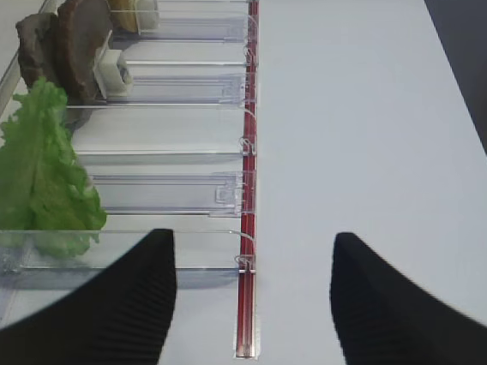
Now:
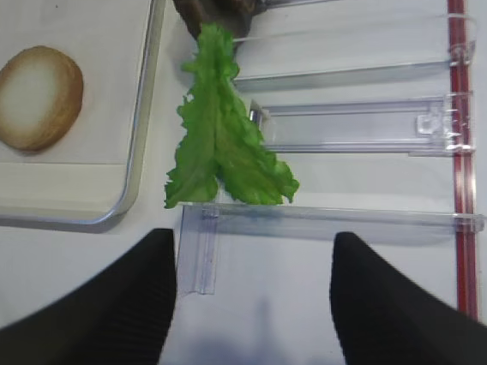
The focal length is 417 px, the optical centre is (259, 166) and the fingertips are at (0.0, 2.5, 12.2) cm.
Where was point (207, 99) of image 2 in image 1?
[33, 132]
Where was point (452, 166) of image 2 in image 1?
[240, 225]
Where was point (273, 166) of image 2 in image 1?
[82, 188]
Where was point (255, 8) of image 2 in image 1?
[96, 99]
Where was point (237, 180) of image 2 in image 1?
[48, 227]
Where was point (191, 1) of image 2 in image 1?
[36, 69]
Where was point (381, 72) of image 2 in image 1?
[193, 156]
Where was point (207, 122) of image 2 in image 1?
[29, 154]
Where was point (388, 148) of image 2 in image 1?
[192, 211]
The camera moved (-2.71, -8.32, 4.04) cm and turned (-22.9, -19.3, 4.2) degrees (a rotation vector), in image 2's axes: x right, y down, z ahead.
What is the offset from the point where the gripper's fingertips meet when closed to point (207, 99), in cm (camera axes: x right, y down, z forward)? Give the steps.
In image 1: (33, 132)
Lens distortion: small
Corrected for the turn = (33, 132) rotated by (22.9, 19.3, -4.2) degrees = (171, -25)
Parallax in y = -25 − 99 = -124 px
Pixels from centre = -25 − 166 = -191 px
Depth = (focal length × move down − pixels from centre × move ahead) ÷ parallax = (417 × (-8.32) − (-191) × 4.04) ÷ (-124) = (-3469.44 − (-771.64)) ÷ (-124) = -2697.8 ÷ (-124) = 21.8 cm
Right of the camera = (x − centre x) × depth ÷ focal length = (207 − 259) × 21.8 ÷ 417 = -2.7 cm
Down from the camera = (y − centre y) × depth ÷ focal length = (99 − 166) × 21.8 ÷ 417 = -3.5 cm
Offset = (right, down, depth) − fingertips = (-2.7, -3.5, 21.8) − (0.0, 2.5, 12.2) = (-2.7, -6.0, 9.6) cm
If I closed now, would that point be between the fingertips? no
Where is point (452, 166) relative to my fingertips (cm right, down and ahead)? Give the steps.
In image 1: (240, 225)
Lens distortion: small
Corrected for the turn = (240, 225) rotated by (22.9, 19.3, -4.2) degrees = (386, 49)
Parallax in y = 49 − 166 = -117 px
Pixels from centre = 49 − 166 = -117 px
Depth = (focal length × move down − pixels from centre × move ahead) ÷ parallax = (417 × (-8.32) − (-117) × 4.04) ÷ (-117) = (-3469.44 − (-472.68)) ÷ (-117) = -2996.76 ÷ (-117) = 25.6 cm
Right of the camera = (x − centre x) × depth ÷ focal length = (452 − 259) × 25.6 ÷ 417 = 11.8 cm
Down from the camera = (y − centre y) × depth ÷ focal length = (166 − 166) × 25.6 ÷ 417 = 0.0 cm
Offset = (right, down, depth) − fingertips = (11.8, 0.0, 25.6) − (0.0, 2.5, 12.2) = (11.8, -2.5, 13.4) cm
If I closed now, would that point be between the fingertips? no
